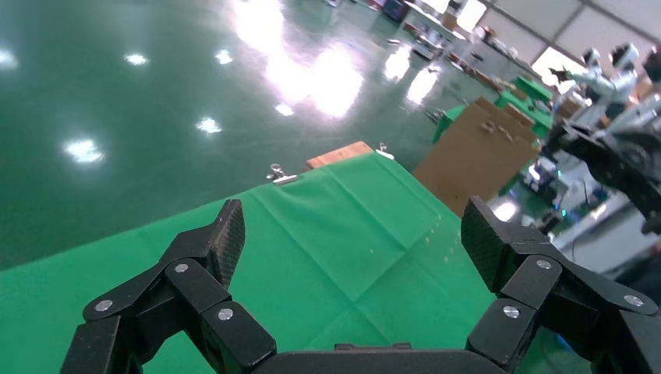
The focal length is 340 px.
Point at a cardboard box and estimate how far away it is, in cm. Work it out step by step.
Location: (482, 149)
Opposite edges: (447, 130), (505, 183)
Apparent size = sqrt((505 - 447)**2 + (183 - 130)**2) = 79 px
True size ~ 40.8 cm
Distance = focal length * true size / apparent size = 340 * 40.8 / 79 = 175.6 cm
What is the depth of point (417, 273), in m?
0.85
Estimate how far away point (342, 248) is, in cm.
78.8
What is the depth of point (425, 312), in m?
0.78
